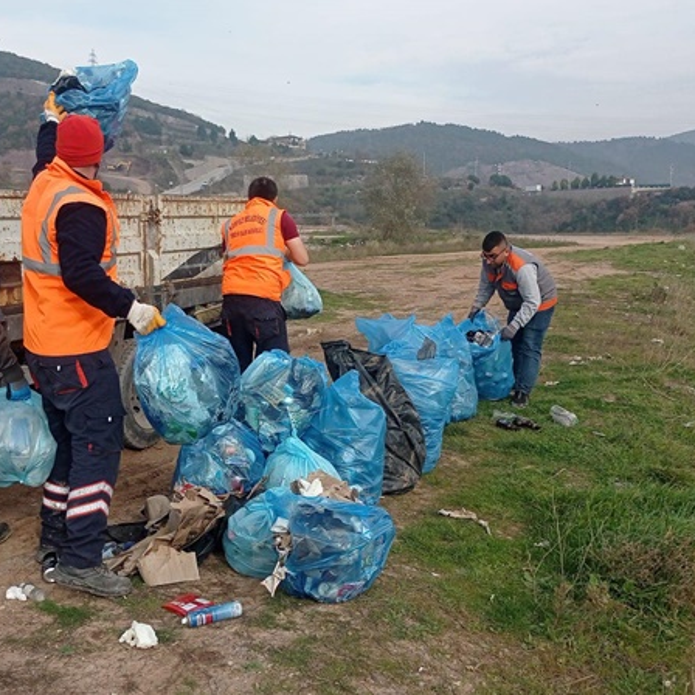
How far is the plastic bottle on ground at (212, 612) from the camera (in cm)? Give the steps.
Endpoints: (181, 621), (242, 607)
True size ≈ 22.9 cm
Apparent size = sqrt((242 - 181)^2 + (621 - 607)^2) = 63 px
Focal length ≈ 830 px
Depth = focal length * true size / apparent size = 830 * 22.9 / 63 = 301.7 cm
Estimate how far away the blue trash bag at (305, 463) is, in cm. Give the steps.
Endpoints: (264, 485), (338, 472)
True size ≈ 33.6 cm
Apparent size = sqrt((338 - 264)^2 + (485 - 472)^2) = 75 px
Depth = focal length * true size / apparent size = 830 * 33.6 / 75 = 371.8 cm
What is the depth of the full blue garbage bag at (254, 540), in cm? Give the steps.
Endpoints: (269, 489), (244, 576)
True size ≈ 36.5 cm
Apparent size = sqrt((269 - 244)^2 + (576 - 489)^2) = 91 px
Depth = focal length * true size / apparent size = 830 * 36.5 / 91 = 332.9 cm
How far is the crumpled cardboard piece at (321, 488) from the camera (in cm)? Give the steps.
Endpoints: (291, 484), (358, 493)
True size ≈ 28.8 cm
Apparent size = sqrt((358 - 291)^2 + (493 - 484)^2) = 68 px
Depth = focal length * true size / apparent size = 830 * 28.8 / 68 = 351.5 cm
